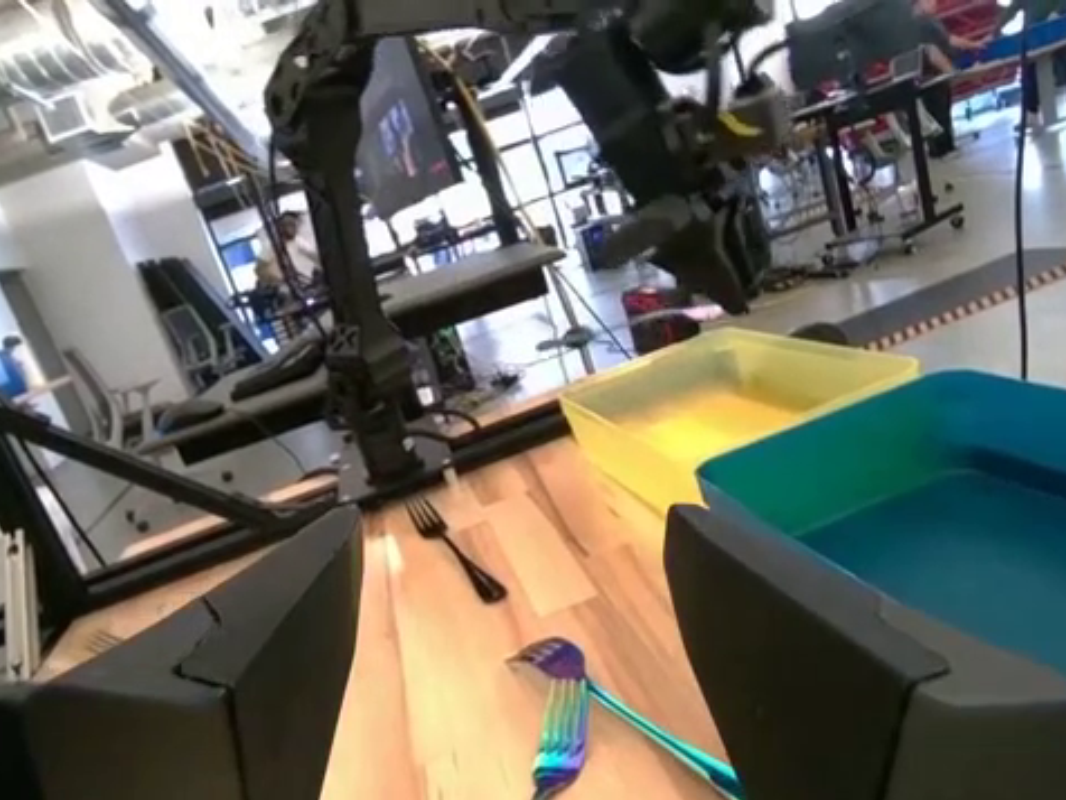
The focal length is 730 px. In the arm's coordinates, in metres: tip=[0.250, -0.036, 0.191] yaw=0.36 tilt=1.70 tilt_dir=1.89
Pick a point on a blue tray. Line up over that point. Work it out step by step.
Blue tray: pixel (975, 489)
Spot straight below the gripper: below the image
Error right in the image ≈ 0.258 m
Error up in the image ≈ 0.312 m
Image right, in the arm's axes = (cos(yaw), sin(yaw)) = (cos(0.36), sin(0.36)) = (0.936, 0.352)
Image up, in the arm's axes = (-sin(yaw), cos(yaw)) = (-0.352, 0.936)
Move = error right × image right + error up × image up = 0.258 × (0.936, 0.352) + 0.312 × (-0.352, 0.936) = (0.132, 0.383) m
Goal = tip + move = (0.250, -0.036) + (0.132, 0.383) = (0.382, 0.347) m
Distance to move = √(0.132² + 0.383²) = 0.405 m
Lined up before the move (within 0.02 m)? 0.405 ≥ 0.02, so no
